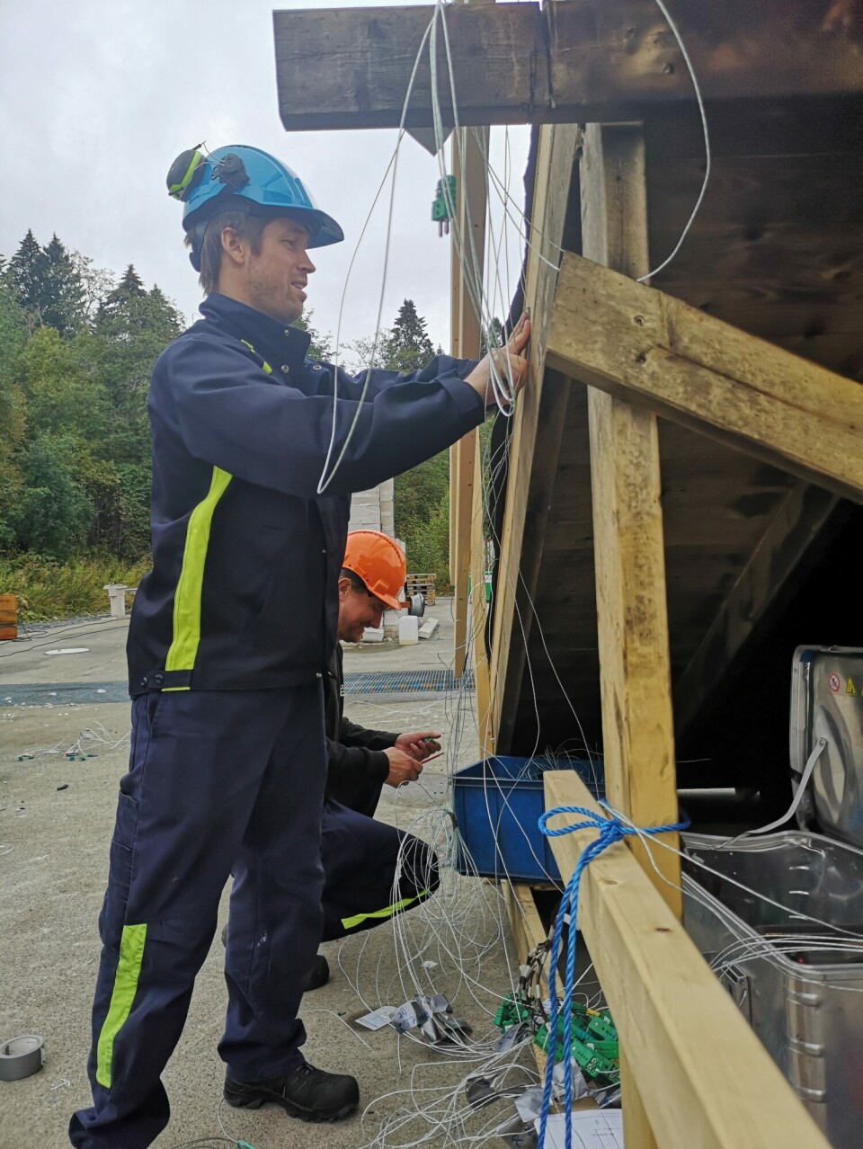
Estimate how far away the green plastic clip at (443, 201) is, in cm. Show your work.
Edge pixels: (447, 175), (439, 236)
Real size ≈ 13.7 cm
Size in pixels = √((447 − 439)² + (236 − 175)²) = 62 px
Focal length ≈ 850 px
Depth = focal length × real size ÷ size in pixels = 850 × 13.7 ÷ 62 = 187.8 cm
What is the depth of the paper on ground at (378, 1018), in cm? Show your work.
Edge pixels: (357, 1025), (397, 1007)
Real size ≈ 12.0 cm
Size in pixels = √((397 − 357)² + (1025 − 1007)²) = 44 px
Depth = focal length × real size ÷ size in pixels = 850 × 12.0 ÷ 44 = 231.8 cm
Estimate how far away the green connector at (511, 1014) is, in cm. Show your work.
Edge pixels: (509, 993), (509, 1027)
Real size ≈ 8.9 cm
Size in pixels = 1027 − 993 = 34 px
Depth = focal length × real size ÷ size in pixels = 850 × 8.9 ÷ 34 = 222.5 cm
